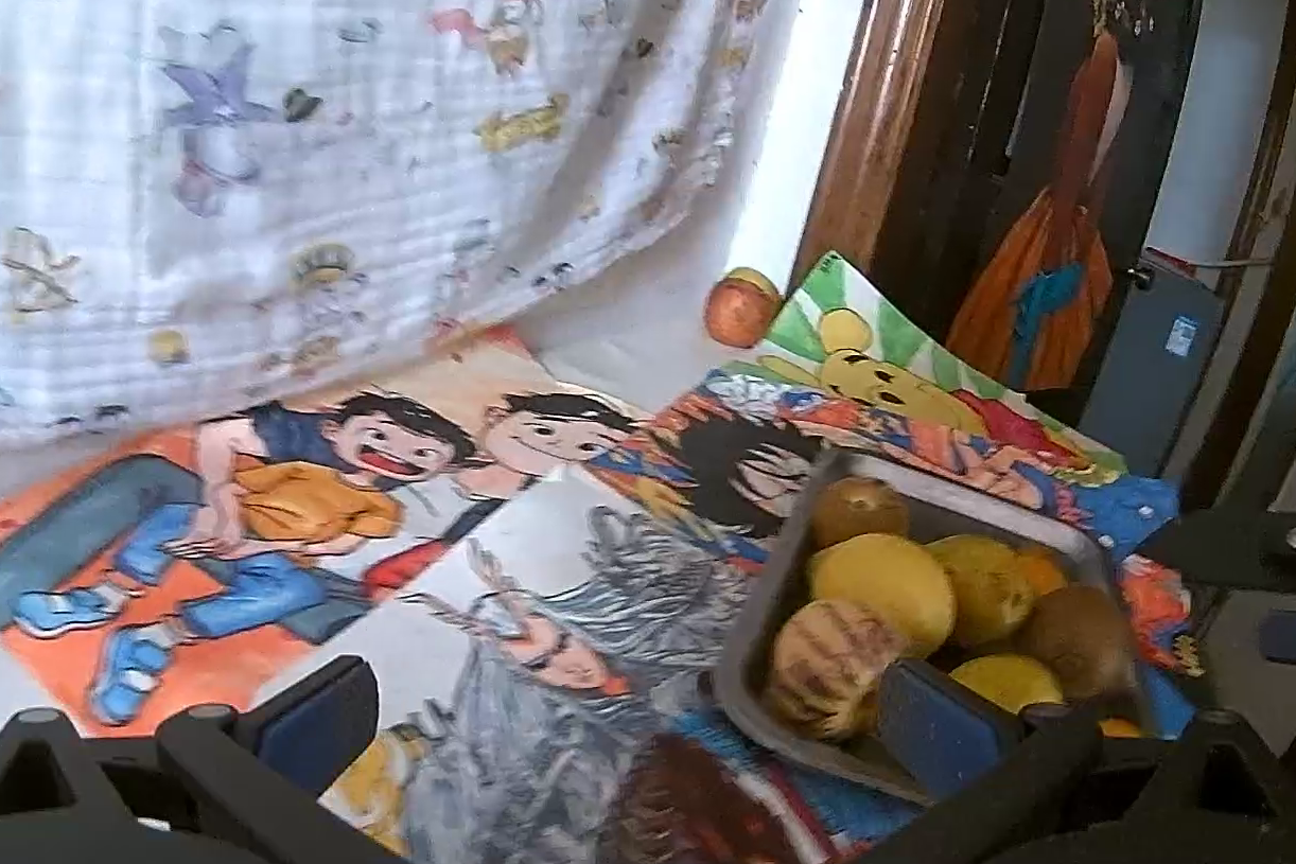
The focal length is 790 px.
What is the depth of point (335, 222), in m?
0.320
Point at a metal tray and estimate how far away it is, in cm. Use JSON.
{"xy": [962, 482], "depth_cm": 49.8}
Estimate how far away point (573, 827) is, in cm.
20.8
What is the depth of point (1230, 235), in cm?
188.8
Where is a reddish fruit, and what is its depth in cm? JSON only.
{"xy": [741, 304], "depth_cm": 68.9}
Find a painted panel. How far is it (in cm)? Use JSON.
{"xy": [1100, 108], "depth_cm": 101.6}
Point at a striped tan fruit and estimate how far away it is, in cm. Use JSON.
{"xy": [824, 670], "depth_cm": 25.6}
